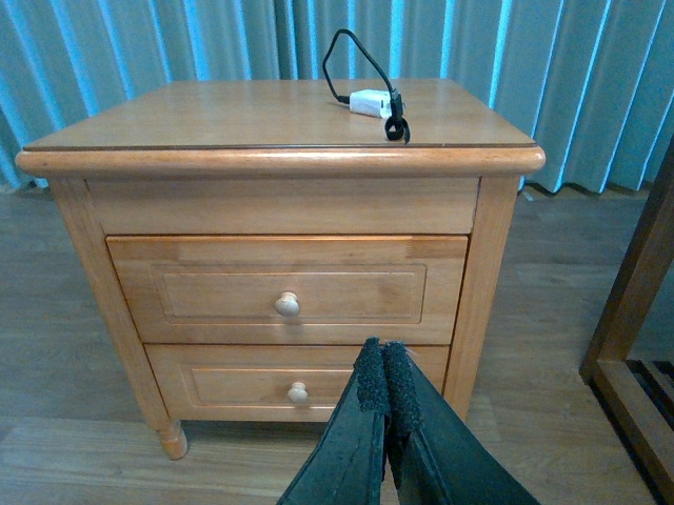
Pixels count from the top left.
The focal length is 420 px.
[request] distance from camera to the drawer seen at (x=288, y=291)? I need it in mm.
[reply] About 450 millimeters from the camera.
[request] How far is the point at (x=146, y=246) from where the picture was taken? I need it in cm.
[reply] Somewhere near 42.4 centimeters.
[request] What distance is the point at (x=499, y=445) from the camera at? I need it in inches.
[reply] I'd say 25.9 inches.
